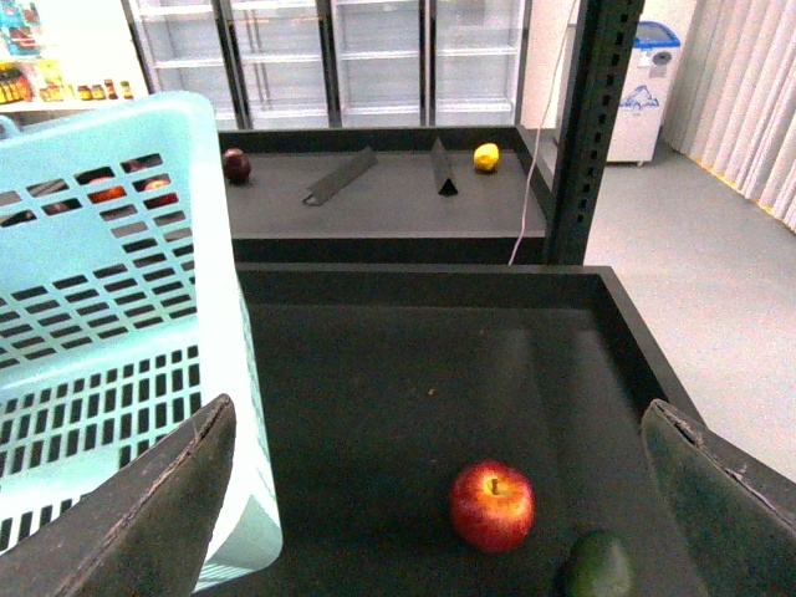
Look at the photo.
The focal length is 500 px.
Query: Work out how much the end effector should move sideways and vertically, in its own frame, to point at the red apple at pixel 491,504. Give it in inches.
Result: Right 3.1 inches, down 12.9 inches.
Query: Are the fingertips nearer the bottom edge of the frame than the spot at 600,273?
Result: Yes.
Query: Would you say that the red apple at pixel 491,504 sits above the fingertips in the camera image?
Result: No.
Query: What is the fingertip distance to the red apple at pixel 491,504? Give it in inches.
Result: About 16.1 inches.
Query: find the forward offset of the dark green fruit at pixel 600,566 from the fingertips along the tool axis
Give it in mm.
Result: About 180 millimetres.
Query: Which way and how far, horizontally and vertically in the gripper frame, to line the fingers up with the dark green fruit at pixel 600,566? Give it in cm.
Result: Right 16.7 centimetres, down 34.2 centimetres.
